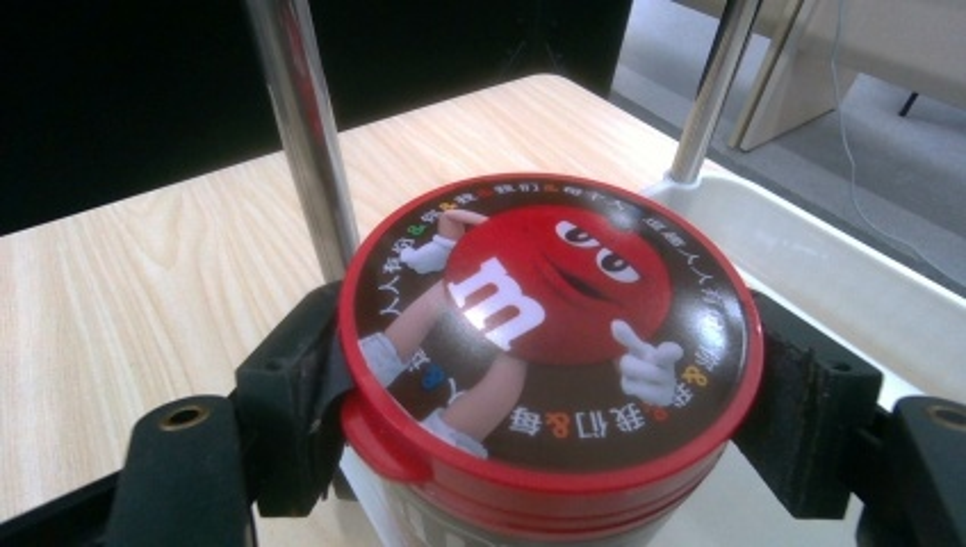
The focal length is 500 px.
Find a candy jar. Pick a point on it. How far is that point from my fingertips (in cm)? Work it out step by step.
Where the fingertips would meet: at (521, 302), depth ≈ 11.2 cm
Candy jar: at (547, 331), depth ≈ 7.5 cm
Forward = object depth − fingertip depth = 7.5 − 11.2 = -3.7 cm
Right of the fingertips ≈ 0.1 cm
Down from the fingertips ≈ 0.2 cm
Distance = √(forward² + right² + down²) = √((-3.7)² + 0.1² + 0.2²) = 3.7 cm
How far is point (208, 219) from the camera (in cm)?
31.7
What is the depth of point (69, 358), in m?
0.243
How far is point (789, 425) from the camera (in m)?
0.075
